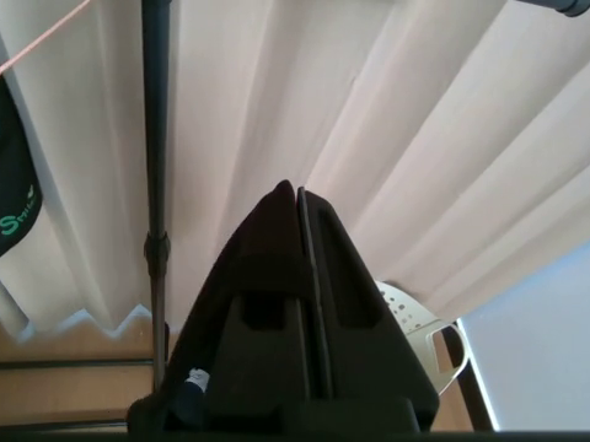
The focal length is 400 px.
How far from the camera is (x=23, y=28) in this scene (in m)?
0.430

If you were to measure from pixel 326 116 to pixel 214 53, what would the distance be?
0.593ft

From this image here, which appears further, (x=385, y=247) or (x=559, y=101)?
(x=385, y=247)

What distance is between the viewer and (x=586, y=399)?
100.5 centimetres

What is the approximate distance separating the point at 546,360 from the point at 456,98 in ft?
2.793

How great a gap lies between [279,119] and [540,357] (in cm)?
100.9

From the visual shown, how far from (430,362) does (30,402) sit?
1.105 metres

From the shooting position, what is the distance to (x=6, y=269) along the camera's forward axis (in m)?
0.845

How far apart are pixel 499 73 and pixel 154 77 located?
53.1cm

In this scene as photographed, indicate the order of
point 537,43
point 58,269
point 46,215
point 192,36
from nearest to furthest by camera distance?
point 192,36
point 537,43
point 46,215
point 58,269

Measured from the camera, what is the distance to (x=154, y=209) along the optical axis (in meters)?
0.398

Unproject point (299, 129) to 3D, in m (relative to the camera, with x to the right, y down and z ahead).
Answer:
(0.006, -0.141, 0.615)

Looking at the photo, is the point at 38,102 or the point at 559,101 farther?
the point at 559,101

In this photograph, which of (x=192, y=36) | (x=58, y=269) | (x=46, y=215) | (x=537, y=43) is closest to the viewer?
(x=192, y=36)

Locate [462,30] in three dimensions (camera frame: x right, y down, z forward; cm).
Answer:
(22.2, -25.4, 54.3)

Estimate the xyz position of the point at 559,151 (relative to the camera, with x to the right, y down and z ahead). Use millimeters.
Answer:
(498, -132, 787)

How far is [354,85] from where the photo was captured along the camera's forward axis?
551 mm

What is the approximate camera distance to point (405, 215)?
0.872 metres

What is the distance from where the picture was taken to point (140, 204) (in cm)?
77.6

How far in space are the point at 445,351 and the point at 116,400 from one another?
0.960 m

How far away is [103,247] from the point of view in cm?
83.4

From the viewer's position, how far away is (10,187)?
0.548 metres

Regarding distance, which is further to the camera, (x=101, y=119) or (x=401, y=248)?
(x=401, y=248)
